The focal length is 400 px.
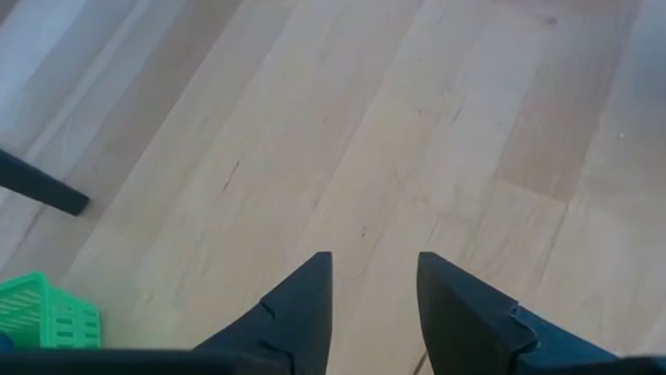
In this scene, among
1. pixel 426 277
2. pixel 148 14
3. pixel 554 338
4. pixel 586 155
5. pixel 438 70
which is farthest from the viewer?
pixel 148 14

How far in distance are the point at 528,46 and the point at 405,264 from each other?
0.579 ft

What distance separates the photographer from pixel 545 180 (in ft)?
0.815

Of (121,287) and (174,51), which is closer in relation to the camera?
(121,287)

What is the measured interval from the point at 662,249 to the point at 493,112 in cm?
12.5

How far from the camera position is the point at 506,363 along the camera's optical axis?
0.194ft

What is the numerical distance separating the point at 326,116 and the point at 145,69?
16.0 cm

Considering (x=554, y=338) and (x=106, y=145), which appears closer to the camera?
(x=554, y=338)

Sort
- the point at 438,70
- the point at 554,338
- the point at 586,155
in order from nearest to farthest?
the point at 554,338
the point at 586,155
the point at 438,70

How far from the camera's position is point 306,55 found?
12.16 inches

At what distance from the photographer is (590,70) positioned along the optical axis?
269 millimetres

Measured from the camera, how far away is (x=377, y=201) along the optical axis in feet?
0.855

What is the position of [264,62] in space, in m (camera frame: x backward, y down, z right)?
(-0.313, -0.095, -0.053)

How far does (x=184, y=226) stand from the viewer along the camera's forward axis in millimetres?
276

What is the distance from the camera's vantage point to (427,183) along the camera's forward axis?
0.850 feet

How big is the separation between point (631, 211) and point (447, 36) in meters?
0.166

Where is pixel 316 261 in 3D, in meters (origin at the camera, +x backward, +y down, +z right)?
(-0.098, 0.018, -0.004)

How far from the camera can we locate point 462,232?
24.5 centimetres

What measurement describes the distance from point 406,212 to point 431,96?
8.5cm

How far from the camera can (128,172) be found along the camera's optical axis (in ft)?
0.977

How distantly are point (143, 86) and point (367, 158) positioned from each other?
0.192 m

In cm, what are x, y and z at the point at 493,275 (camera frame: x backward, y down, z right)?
(-23.4, 5.2, 9.4)

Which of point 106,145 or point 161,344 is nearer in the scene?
point 161,344
